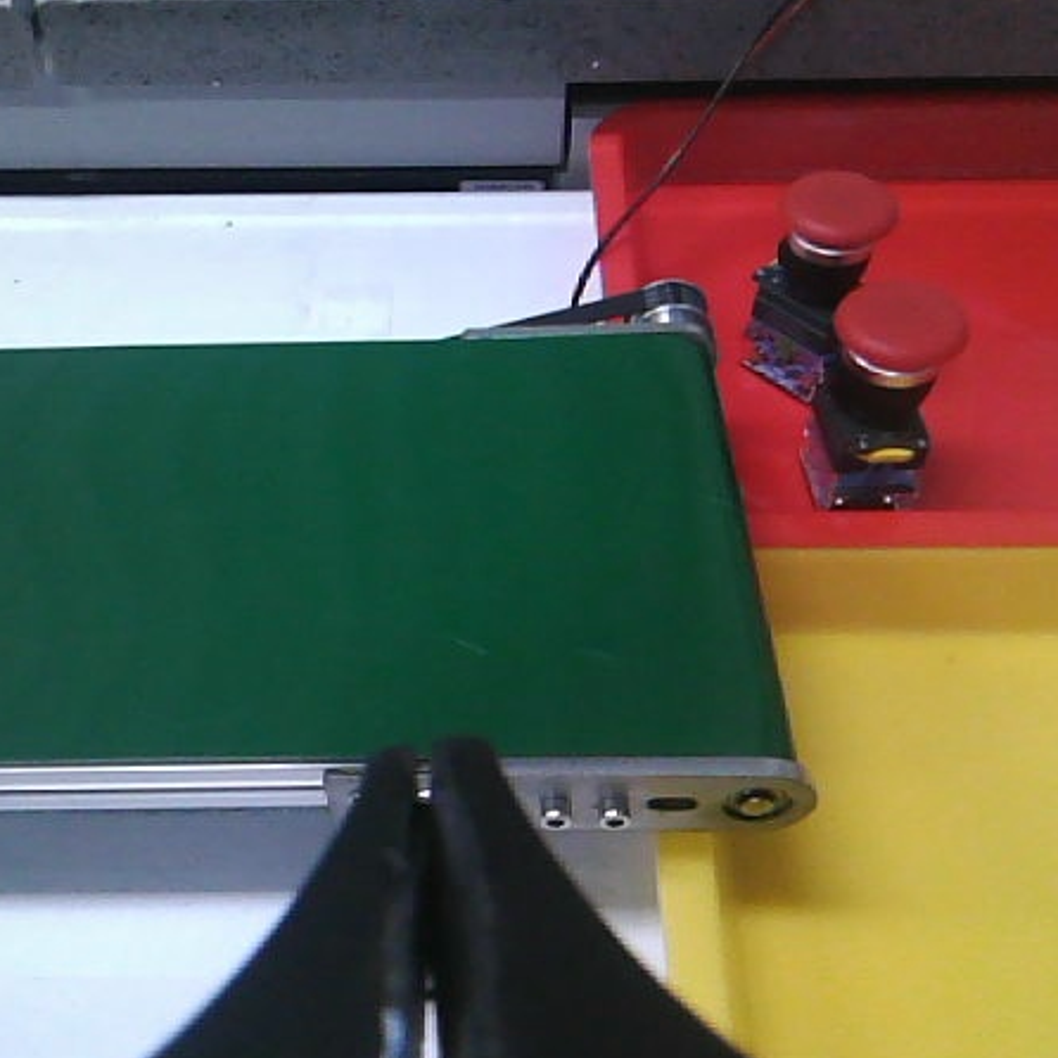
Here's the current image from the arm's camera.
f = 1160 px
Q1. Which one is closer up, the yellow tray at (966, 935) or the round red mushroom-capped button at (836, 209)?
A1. The yellow tray.

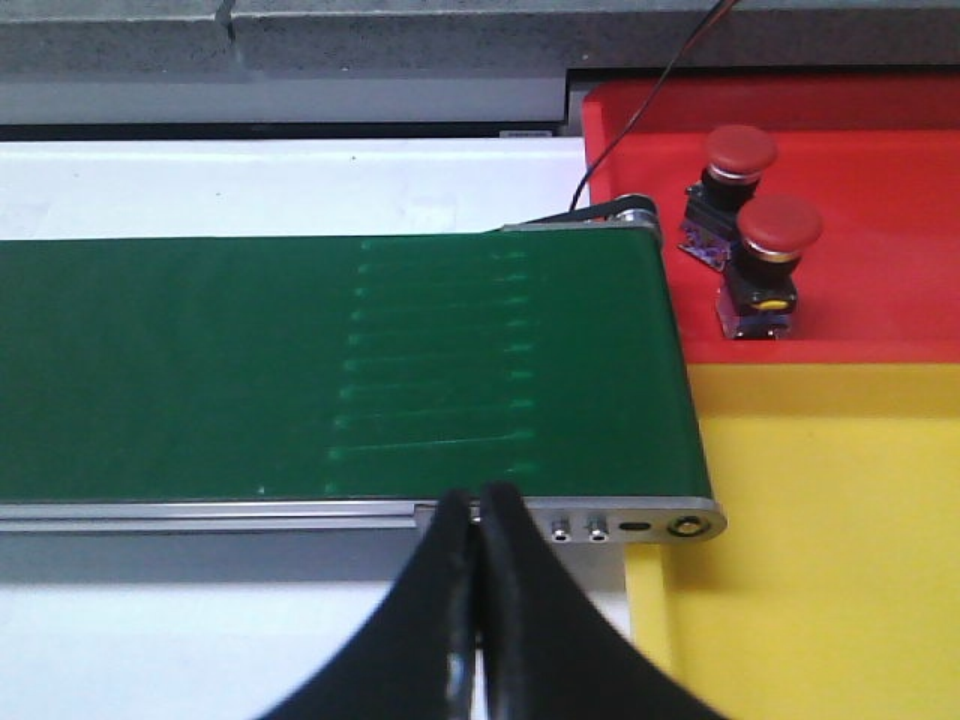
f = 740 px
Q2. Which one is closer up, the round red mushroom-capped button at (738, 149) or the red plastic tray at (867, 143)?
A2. The round red mushroom-capped button.

